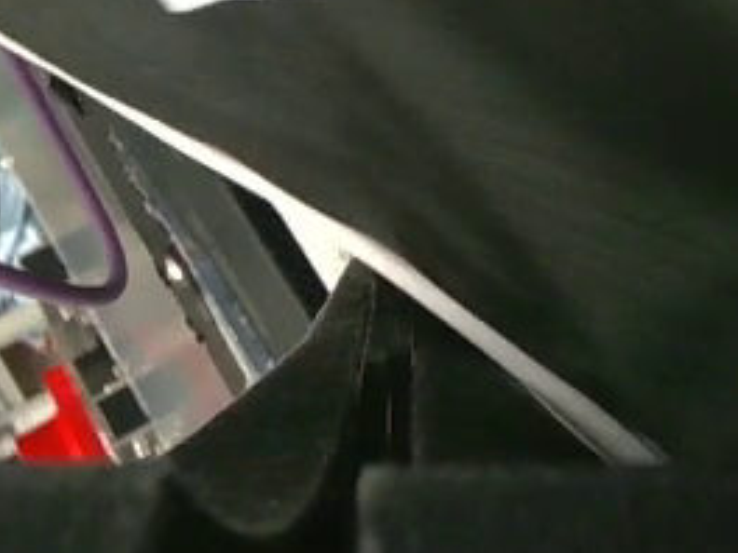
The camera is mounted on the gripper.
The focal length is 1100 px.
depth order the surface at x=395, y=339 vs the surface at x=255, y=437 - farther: The surface at x=395, y=339.
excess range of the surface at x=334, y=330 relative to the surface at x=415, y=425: 0.025 m.
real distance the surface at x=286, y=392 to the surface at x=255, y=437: 0.010 m.
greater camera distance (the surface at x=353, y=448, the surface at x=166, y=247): The surface at x=166, y=247.
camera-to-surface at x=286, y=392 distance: 0.097 m.
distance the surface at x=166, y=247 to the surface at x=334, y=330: 0.223 m.
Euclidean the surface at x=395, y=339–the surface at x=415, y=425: 0.022 m.
